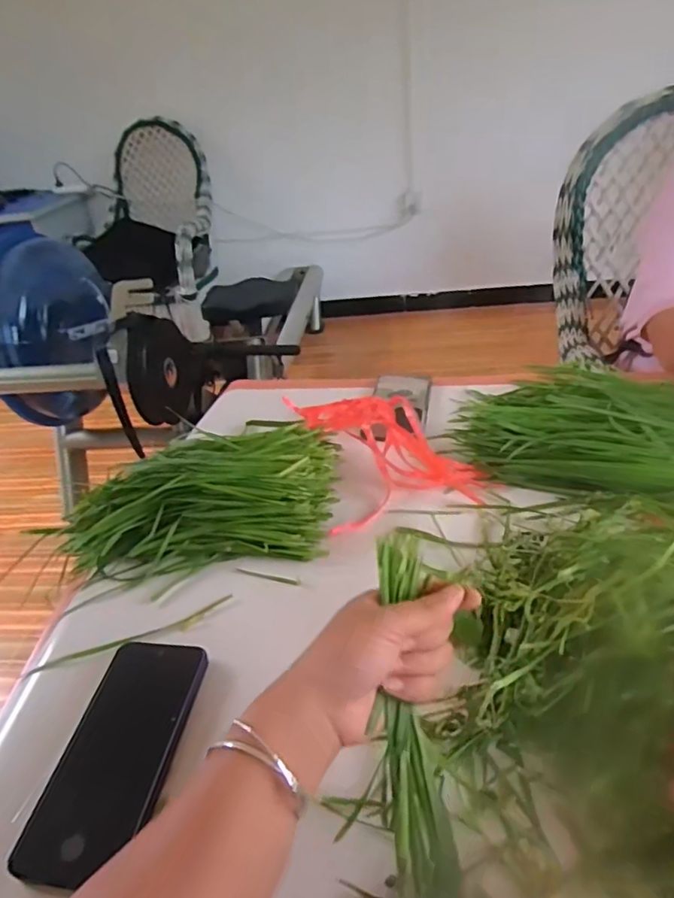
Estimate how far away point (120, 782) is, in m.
0.401
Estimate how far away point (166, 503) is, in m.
0.575
